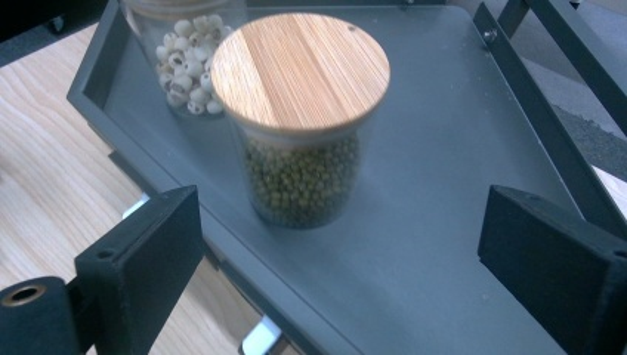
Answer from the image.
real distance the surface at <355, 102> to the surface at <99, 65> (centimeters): 18.5
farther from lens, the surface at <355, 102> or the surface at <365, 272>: surface at <365, 272>
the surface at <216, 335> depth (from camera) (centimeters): 24.1
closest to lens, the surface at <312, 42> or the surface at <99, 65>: surface at <312, 42>
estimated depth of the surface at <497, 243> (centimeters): 8.8
